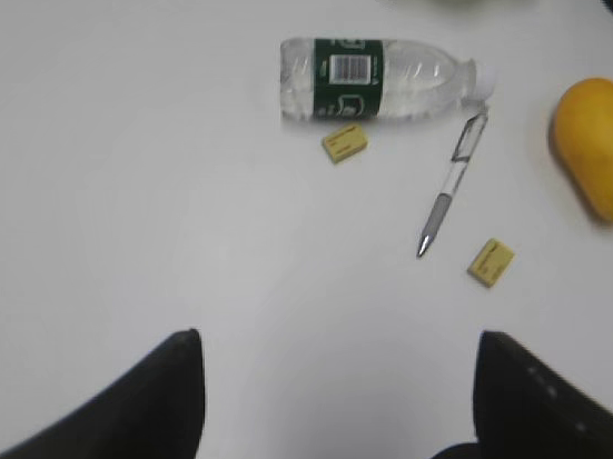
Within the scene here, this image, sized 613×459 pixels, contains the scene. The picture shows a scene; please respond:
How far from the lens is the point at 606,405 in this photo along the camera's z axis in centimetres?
39.5

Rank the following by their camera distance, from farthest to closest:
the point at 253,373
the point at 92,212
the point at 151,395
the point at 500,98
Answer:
the point at 500,98, the point at 92,212, the point at 253,373, the point at 151,395

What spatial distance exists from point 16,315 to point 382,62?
329mm

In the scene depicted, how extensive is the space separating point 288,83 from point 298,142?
0.166 ft

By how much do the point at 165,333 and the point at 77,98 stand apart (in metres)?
0.214

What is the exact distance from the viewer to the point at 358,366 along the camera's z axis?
1.315 feet

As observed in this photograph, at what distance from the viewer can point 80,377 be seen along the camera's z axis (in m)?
0.396

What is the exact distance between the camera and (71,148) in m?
0.451

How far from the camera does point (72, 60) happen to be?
47.7cm

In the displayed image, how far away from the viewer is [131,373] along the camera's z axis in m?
0.098

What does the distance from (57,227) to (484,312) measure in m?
0.333

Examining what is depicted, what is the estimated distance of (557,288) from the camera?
1.380 feet

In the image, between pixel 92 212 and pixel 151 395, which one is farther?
pixel 92 212

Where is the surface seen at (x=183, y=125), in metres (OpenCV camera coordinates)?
(-0.103, -0.087, 0.460)

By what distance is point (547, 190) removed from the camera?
1.462 feet

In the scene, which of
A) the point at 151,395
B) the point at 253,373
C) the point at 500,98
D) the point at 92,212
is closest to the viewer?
the point at 151,395

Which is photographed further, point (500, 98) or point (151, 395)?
point (500, 98)

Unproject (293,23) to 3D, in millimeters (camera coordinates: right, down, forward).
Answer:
(-12, -185, 493)

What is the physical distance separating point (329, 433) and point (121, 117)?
0.300 m

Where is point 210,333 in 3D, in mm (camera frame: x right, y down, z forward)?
(-70, 77, 407)

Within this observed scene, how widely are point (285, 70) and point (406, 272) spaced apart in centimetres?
18.4

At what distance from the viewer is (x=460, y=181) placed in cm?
44.1

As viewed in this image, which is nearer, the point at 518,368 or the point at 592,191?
the point at 518,368
